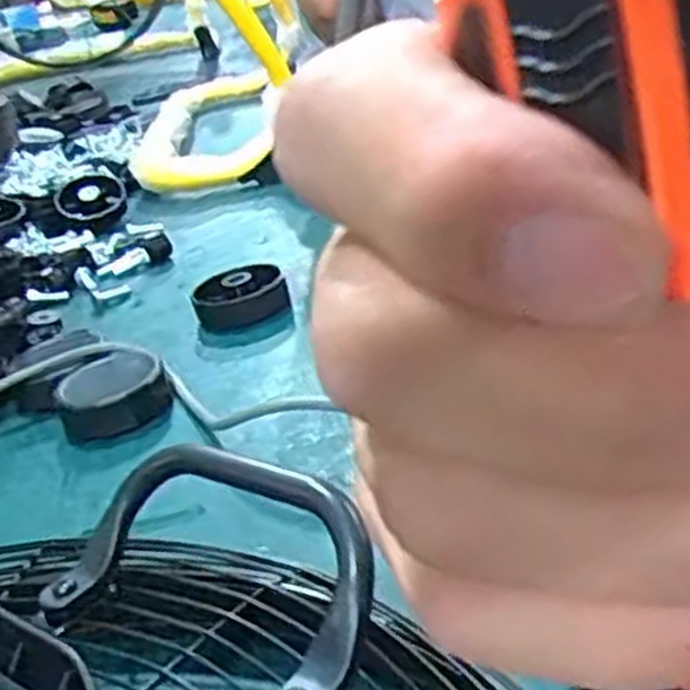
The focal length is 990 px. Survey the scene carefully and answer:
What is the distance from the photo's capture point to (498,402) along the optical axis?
11.2 cm

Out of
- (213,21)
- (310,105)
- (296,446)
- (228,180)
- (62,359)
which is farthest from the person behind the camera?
(213,21)

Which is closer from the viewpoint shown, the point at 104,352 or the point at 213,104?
the point at 104,352

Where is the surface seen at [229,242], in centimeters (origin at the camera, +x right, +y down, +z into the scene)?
(-9.6, -8.5, 82.2)

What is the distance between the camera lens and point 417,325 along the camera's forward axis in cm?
11.4

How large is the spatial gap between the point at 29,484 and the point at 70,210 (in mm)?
453

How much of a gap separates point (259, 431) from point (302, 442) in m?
0.030

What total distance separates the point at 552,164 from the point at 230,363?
523 mm

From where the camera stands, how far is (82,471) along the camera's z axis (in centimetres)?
53.3

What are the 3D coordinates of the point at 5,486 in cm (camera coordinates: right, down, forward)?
(-18.5, 7.7, 53.6)

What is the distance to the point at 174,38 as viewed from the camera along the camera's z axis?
1.730 metres

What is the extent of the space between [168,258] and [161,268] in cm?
1.9

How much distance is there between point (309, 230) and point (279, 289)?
162 mm

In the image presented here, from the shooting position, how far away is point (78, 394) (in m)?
0.569

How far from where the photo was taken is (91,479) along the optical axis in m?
0.522

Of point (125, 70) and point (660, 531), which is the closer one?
point (660, 531)

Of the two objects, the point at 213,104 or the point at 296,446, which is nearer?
the point at 296,446

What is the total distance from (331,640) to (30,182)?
0.944 meters

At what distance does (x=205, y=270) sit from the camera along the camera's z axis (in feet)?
2.549

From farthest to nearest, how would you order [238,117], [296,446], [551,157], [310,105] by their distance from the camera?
[238,117], [296,446], [310,105], [551,157]

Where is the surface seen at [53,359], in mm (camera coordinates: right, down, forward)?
(-179, 9, 604)

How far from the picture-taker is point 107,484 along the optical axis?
0.515 m

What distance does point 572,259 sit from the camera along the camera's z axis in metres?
0.098
